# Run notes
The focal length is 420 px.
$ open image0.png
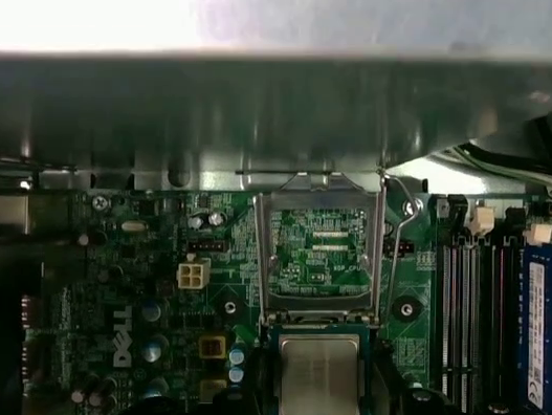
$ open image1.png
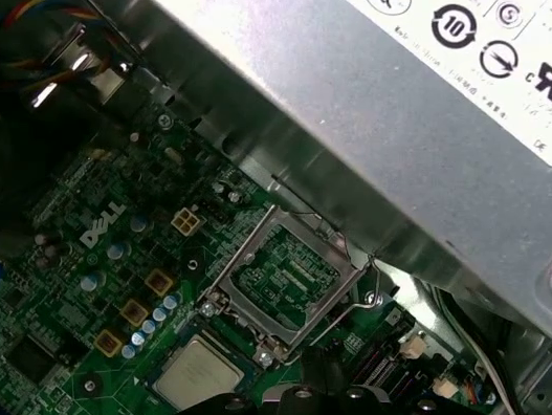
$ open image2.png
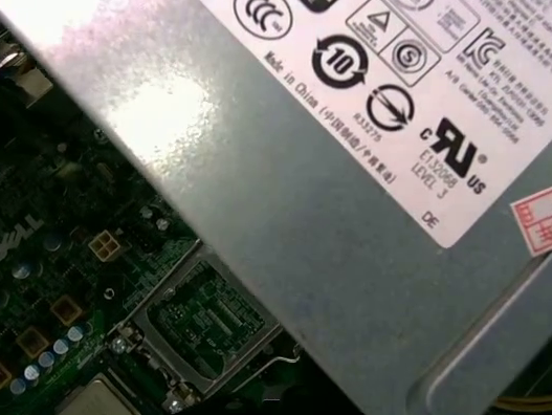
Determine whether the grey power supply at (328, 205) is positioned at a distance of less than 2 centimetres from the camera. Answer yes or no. No.
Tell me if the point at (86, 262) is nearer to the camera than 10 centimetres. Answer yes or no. No.
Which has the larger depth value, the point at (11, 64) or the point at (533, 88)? The point at (11, 64).
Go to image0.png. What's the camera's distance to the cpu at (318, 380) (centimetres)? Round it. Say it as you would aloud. Fifteen centimetres.
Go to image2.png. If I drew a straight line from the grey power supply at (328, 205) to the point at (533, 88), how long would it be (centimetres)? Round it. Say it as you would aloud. Three centimetres.
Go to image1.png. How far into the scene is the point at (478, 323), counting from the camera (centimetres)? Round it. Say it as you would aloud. Twenty-one centimetres.
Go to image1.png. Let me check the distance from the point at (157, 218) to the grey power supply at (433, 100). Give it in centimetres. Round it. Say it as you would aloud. Sixteen centimetres.
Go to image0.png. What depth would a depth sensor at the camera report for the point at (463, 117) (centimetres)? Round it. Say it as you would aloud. Six centimetres.
